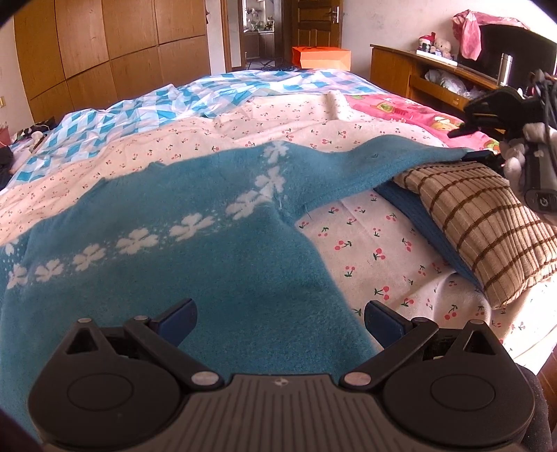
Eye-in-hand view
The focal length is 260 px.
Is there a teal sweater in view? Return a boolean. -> true
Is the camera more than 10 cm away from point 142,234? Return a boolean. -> true
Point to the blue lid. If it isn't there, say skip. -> skip
